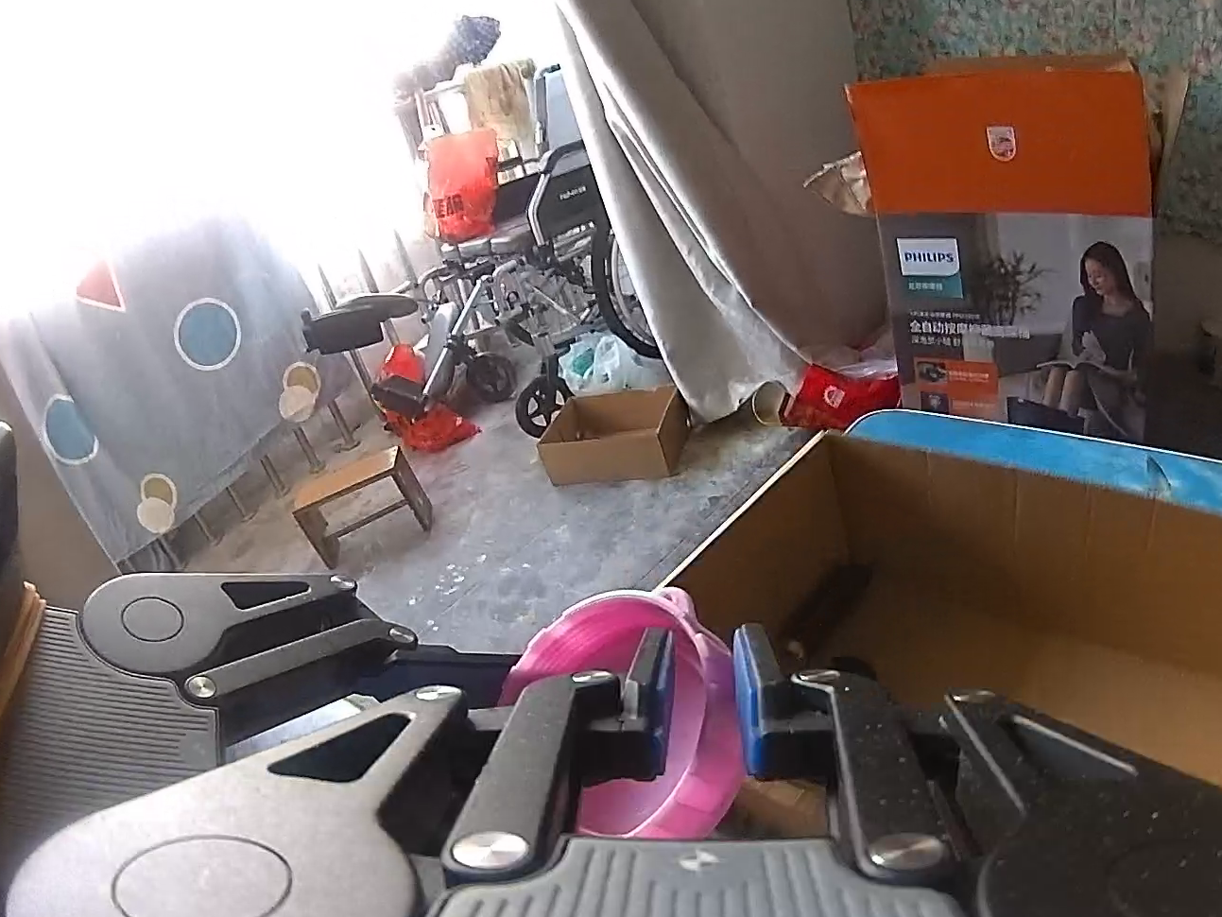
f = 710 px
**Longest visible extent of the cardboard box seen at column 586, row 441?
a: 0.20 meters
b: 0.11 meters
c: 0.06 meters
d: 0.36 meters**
d

